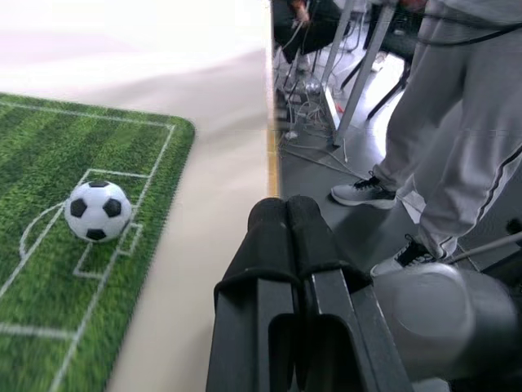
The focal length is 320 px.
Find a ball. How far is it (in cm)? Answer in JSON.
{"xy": [96, 211], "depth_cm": 11.9}
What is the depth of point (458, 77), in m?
0.802
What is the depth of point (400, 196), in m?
1.404
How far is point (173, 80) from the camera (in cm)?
25.4
